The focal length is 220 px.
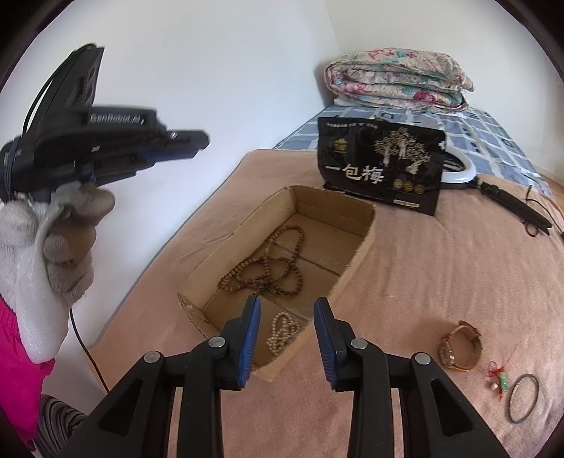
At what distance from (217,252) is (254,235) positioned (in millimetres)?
71

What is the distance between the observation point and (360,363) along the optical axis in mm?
66

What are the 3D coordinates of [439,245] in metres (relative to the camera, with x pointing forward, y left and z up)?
(0.276, -0.243, 0.000)

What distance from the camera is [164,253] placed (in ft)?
1.43

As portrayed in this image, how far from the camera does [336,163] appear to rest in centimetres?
37.6

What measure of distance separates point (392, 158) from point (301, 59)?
80.8 centimetres

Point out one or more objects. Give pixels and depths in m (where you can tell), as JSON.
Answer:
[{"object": "wooden beads", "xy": [268, 268], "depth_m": 0.315}, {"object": "watch", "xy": [460, 347]}, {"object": "cardboard box", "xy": [363, 240]}]

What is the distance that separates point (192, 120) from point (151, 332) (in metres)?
0.48

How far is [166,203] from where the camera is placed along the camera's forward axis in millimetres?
454

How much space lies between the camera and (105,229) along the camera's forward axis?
33.7 cm

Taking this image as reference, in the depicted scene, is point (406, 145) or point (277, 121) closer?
point (406, 145)

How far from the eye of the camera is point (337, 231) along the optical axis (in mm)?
343

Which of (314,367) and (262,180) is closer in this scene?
(314,367)

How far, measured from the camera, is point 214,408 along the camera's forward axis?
48 millimetres

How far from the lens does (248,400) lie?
20.9 centimetres

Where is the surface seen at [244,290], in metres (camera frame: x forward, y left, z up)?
(0.313, 0.058, -0.066)

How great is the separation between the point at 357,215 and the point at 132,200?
44.3 centimetres

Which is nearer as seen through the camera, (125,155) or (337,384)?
(337,384)
